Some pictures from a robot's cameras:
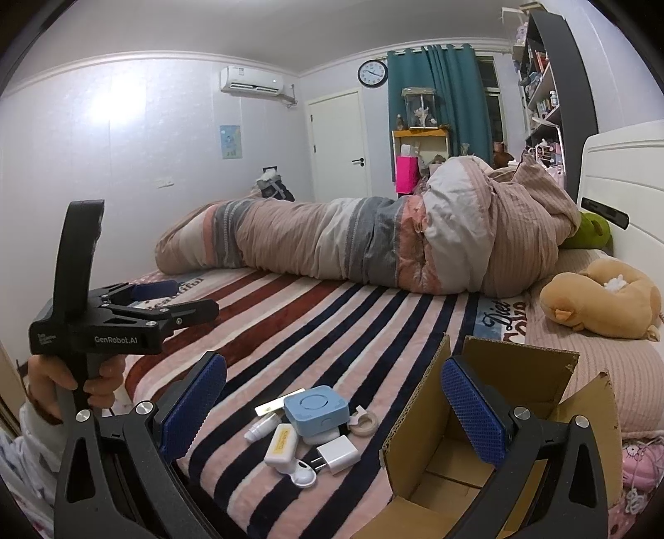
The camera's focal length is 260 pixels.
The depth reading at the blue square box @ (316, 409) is 0.317 m.
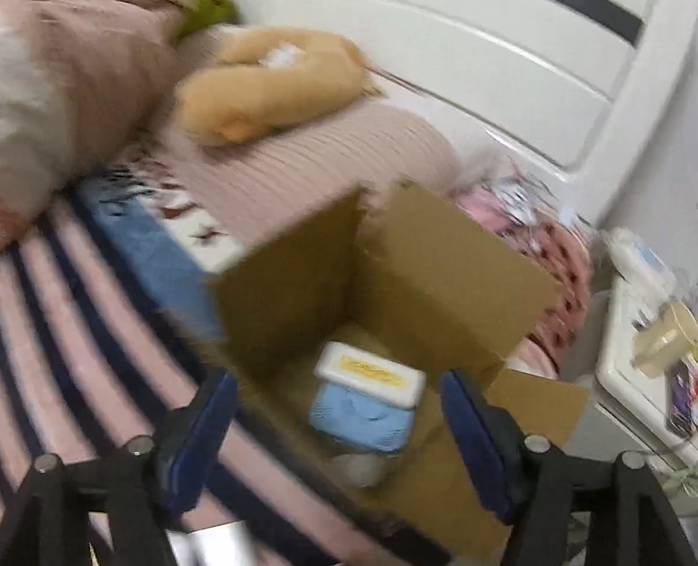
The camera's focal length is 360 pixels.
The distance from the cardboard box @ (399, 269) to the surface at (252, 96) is 0.297 m.
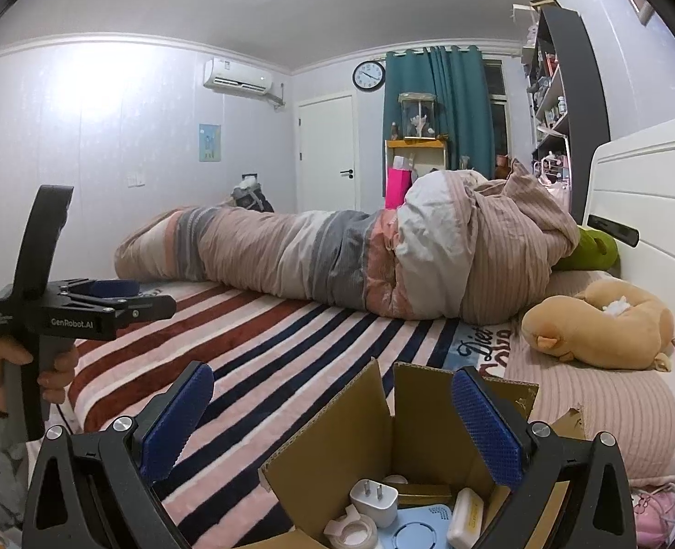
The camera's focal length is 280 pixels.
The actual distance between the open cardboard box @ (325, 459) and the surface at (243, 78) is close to 3.441 m.
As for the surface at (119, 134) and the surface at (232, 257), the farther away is the surface at (119, 134).
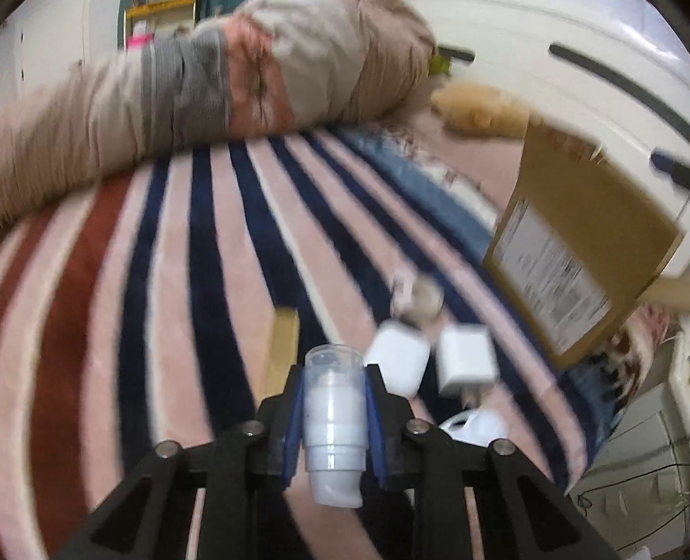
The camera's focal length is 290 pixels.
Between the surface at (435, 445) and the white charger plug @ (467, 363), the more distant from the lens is the white charger plug @ (467, 363).
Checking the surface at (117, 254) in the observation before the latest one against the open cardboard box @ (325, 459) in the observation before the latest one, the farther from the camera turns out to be the surface at (117, 254) in the observation before the latest one.
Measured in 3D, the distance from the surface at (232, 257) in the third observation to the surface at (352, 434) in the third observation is 0.709 m.
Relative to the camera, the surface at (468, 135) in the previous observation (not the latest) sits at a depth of 2.408 m.
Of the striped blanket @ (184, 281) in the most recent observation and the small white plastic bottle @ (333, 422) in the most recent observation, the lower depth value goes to the small white plastic bottle.
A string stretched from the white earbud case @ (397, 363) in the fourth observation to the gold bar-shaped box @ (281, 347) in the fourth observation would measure 0.079 m.
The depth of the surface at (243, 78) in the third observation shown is 2.489 m.
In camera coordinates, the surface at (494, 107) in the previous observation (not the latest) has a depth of 2.276 m.
